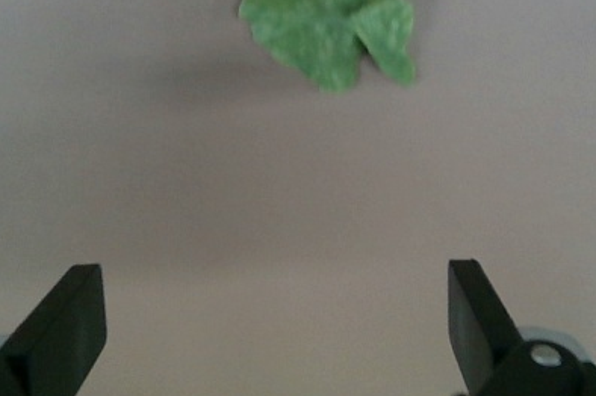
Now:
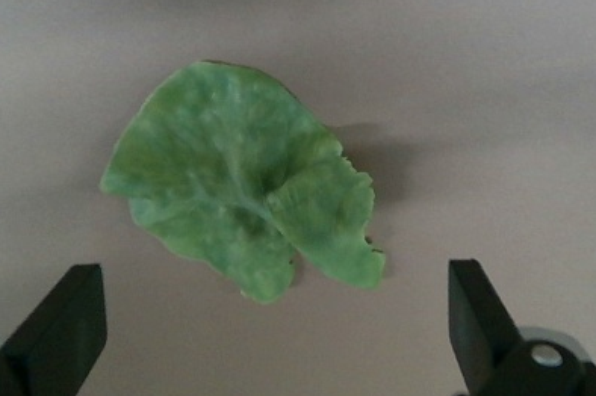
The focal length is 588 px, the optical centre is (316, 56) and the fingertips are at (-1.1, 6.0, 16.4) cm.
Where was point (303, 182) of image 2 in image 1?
[370, 10]
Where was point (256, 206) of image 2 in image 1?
[339, 25]
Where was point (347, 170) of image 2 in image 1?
[399, 3]
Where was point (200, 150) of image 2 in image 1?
out of view
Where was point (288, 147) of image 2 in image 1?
out of view
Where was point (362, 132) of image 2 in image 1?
out of view
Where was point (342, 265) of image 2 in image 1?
[391, 66]
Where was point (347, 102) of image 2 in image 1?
out of view
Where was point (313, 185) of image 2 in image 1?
[377, 12]
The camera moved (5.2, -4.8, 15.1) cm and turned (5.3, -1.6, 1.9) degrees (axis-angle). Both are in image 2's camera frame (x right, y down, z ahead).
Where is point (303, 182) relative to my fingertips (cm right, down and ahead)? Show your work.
Match in image 1: (370, 10)
Lens distortion: small
With the camera's turn undone = (370, 10) rotated by (-5.3, 1.6, -1.9) degrees = (386, 62)
Disparity in y = 62 - 182 = -120 px
Pixels from centre = 62 - 56 = 6 px
Depth = (focal length × move down - pixels from centre × move ahead) / disparity = (588 × (-4.8) - 6 × 15.1) / (-120) = (-2822.4 - 90.6) / (-120) = -2913 / (-120) = 24.3 cm
Right of the camera = (x - centre x) × depth / focal length = (303 - 316) × 24.3 / 588 = -0.5 cm
Down from the camera = (y - centre y) × depth / focal length = (182 - 56) × 24.3 / 588 = 5.2 cm
Offset = (right, down, depth) - fingertips = (-0.5, 5.2, 24.3) - (-1.1, 6.0, 16.4) = (0.6, -0.8, 7.9) cm
Is that point where the fingertips would close? no
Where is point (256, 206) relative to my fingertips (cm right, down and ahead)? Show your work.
Match in image 1: (339, 25)
Lens distortion: small
With the camera's turn undone = (339, 25) rotated by (-5.3, 1.6, -1.9) degrees = (355, 78)
Disparity in y = 78 - 206 = -128 px
Pixels from centre = 78 - 56 = 22 px
Depth = (focal length × move down - pixels from centre × move ahead) / disparity = (588 × (-4.8) - 22 × 15.1) / (-128) = (-2822.4 - 332.2) / (-128) = -3154.6 / (-128) = 24.6 cm
Right of the camera = (x - centre x) × depth / focal length = (256 - 316) × 24.6 / 588 = -2.5 cm
Down from the camera = (y - centre y) × depth / focal length = (206 - 56) × 24.6 / 588 = 6.3 cm
Offset = (right, down, depth) - fingertips = (-2.5, 6.3, 24.6) - (-1.1, 6.0, 16.4) = (-1.4, 0.3, 8.2) cm
Is that point where the fingertips would close? no
